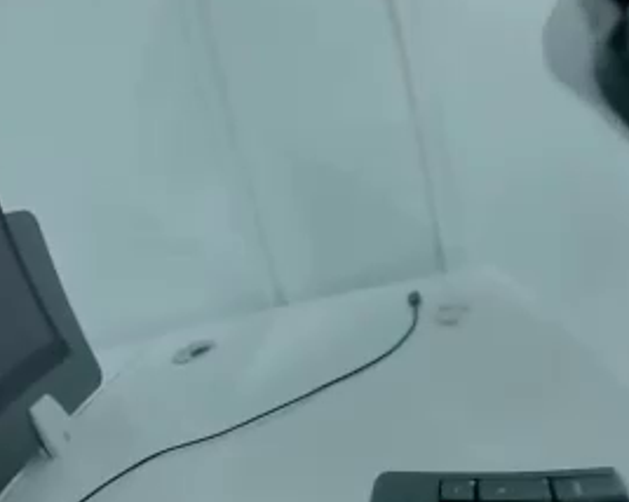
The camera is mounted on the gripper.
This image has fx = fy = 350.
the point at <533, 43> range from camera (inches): 20
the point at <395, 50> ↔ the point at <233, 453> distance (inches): 23
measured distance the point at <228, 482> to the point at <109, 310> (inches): 22
